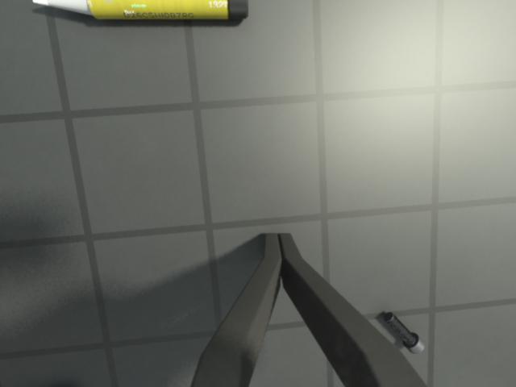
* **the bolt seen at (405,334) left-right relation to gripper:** right
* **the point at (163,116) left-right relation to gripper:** left
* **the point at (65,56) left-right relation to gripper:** left
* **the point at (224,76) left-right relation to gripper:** left
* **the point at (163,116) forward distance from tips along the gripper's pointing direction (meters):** 0.009
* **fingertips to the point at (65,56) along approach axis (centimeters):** 1.0
